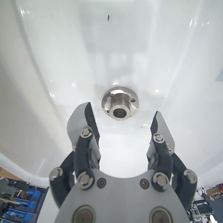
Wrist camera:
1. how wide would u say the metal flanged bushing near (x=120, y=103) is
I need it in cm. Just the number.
5.3
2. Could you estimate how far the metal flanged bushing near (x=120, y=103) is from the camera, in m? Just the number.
0.133
